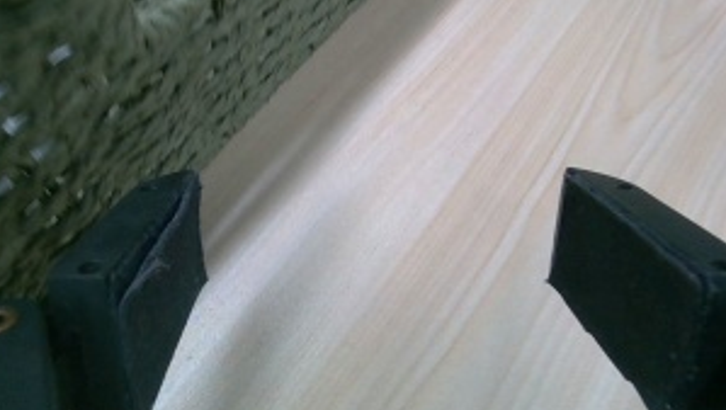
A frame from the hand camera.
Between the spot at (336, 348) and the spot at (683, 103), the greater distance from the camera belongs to the spot at (683, 103).
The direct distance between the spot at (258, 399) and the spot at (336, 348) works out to 2.8 cm.
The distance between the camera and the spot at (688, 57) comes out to 23.6 cm.
